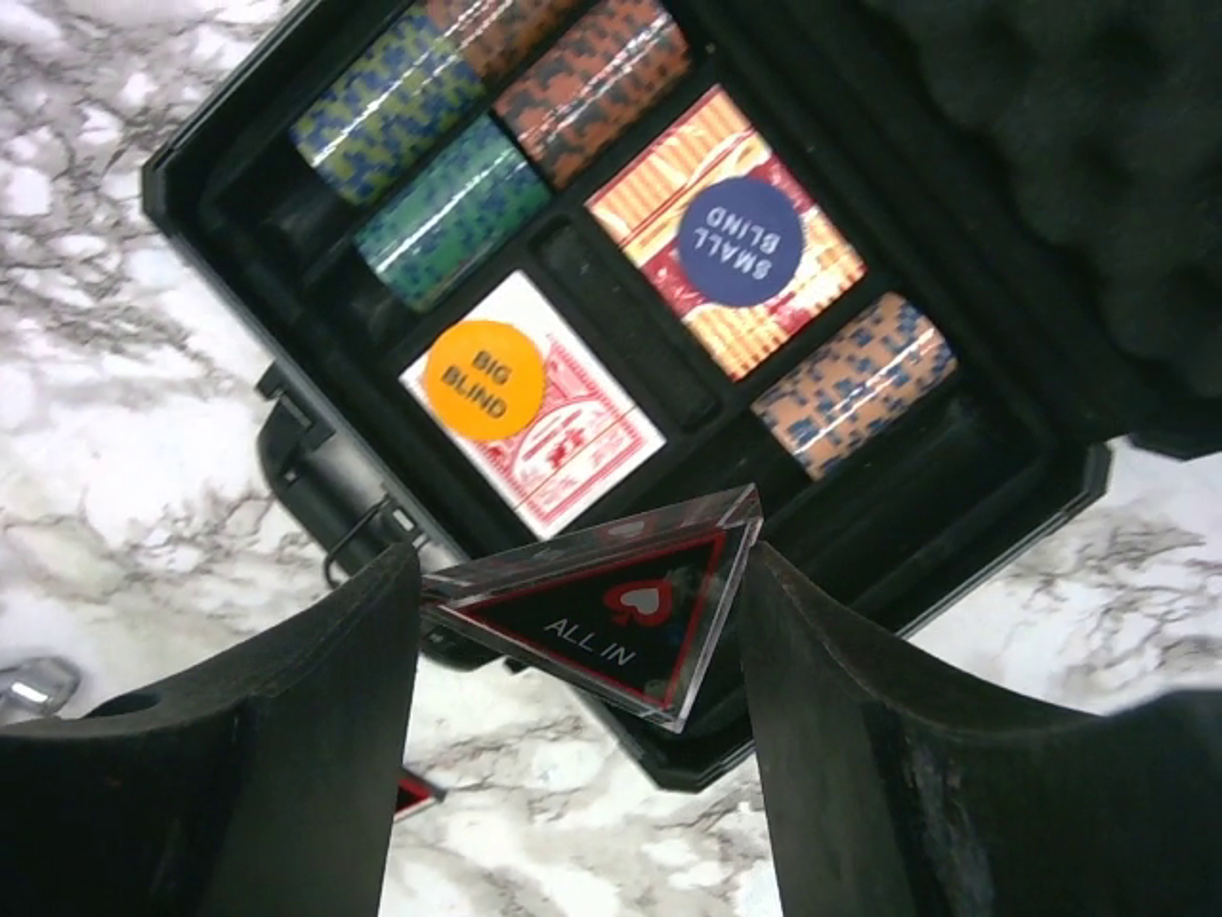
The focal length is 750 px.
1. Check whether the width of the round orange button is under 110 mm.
Yes
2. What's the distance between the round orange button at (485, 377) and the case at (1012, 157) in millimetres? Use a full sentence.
A string stretched from the round orange button at (485, 377) to the case at (1012, 157) would measure 201 mm.
